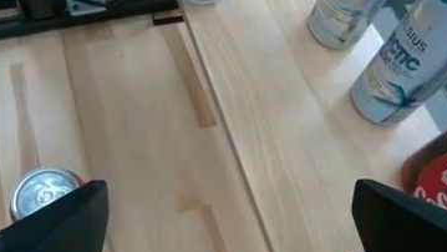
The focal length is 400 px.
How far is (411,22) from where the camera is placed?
0.967ft

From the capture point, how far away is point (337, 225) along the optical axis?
1.071 feet

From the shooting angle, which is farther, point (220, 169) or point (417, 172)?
point (220, 169)

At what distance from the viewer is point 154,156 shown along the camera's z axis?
48.7cm

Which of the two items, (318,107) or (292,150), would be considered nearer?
(292,150)

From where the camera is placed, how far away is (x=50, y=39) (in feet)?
1.78

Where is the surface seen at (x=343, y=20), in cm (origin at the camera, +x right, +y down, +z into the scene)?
(11.0, -9.7, 38.1)

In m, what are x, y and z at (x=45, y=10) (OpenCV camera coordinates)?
(-0.236, -0.153, 0.524)

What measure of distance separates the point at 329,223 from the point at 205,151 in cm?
21.0

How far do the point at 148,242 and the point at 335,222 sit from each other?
0.21 meters

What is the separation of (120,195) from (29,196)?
0.15 m

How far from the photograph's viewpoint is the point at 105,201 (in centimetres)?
10.4

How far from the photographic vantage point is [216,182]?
1.588ft

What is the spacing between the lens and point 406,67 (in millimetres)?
313

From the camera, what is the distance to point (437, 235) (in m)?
0.08

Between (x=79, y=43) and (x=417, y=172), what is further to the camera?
(x=79, y=43)

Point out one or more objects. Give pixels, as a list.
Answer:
- standing can [49,193]

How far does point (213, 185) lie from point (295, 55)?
17.9cm
